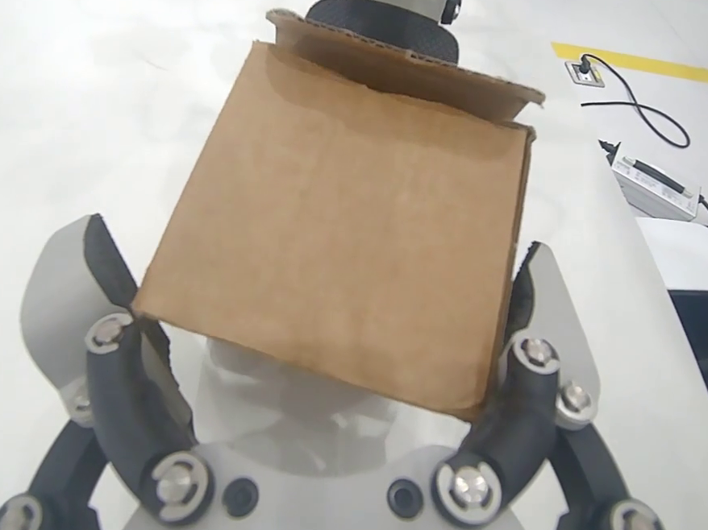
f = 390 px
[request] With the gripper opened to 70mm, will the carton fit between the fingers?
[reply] no
